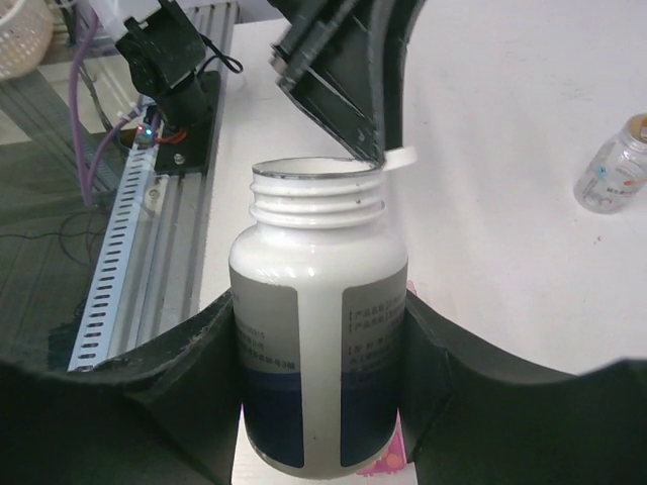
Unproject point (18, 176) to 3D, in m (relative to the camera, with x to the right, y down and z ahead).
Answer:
(-0.819, -0.185, 1.040)

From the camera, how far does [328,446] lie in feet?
0.343

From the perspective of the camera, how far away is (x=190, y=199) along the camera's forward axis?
18.82 inches

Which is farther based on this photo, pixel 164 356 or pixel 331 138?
pixel 331 138

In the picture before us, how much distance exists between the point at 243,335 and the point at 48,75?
0.886 m

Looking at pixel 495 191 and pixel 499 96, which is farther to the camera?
pixel 499 96

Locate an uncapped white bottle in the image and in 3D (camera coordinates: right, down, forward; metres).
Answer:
(318, 253), at (-0.001, 0.002, 0.092)

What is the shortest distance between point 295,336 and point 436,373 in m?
0.033

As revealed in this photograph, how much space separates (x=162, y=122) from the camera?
1.793ft

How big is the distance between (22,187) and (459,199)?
3.794 ft

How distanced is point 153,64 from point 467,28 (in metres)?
0.457

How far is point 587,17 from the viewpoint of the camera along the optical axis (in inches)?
22.75

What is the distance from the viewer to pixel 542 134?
0.469 metres

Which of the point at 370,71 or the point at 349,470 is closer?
the point at 349,470

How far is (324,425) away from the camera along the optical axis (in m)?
0.102

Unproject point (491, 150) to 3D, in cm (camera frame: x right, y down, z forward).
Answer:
(19.8, -11.3, 46.4)

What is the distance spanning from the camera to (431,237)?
412 millimetres

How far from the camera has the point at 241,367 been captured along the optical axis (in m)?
0.114
